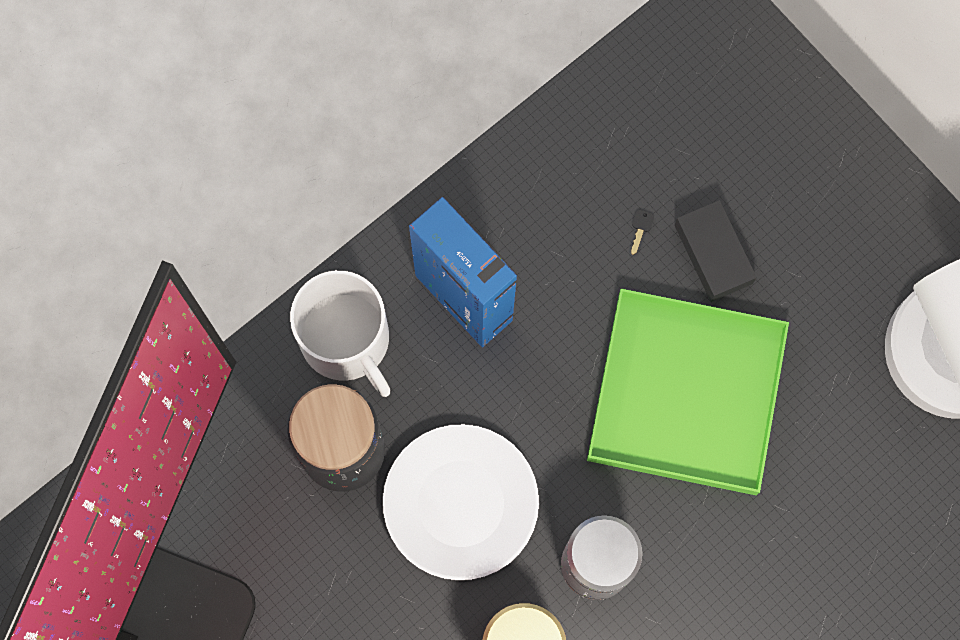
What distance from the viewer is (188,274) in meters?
2.686

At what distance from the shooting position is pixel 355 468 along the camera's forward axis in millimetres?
1590

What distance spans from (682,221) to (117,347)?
1182 mm

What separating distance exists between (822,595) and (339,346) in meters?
0.514

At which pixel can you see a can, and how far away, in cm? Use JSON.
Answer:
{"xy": [601, 557], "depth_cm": 157.5}

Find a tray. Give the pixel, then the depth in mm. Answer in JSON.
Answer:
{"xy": [688, 392], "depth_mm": 1728}

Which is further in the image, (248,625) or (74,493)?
(248,625)

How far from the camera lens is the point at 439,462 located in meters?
1.710

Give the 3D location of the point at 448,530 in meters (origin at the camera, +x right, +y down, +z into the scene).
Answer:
(-0.030, 0.198, 1.698)

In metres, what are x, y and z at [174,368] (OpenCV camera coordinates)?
(-0.232, 0.037, 1.371)

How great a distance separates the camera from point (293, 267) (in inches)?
105.88

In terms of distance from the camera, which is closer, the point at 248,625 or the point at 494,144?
the point at 248,625

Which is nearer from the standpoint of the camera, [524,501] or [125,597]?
[125,597]

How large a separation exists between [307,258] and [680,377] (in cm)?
107.1

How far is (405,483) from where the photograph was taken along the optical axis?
169.9 centimetres

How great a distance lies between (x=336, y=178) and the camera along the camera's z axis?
8.924ft

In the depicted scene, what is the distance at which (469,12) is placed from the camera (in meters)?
2.779

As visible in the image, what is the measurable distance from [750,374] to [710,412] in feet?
0.178

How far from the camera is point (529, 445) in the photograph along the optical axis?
172.0cm
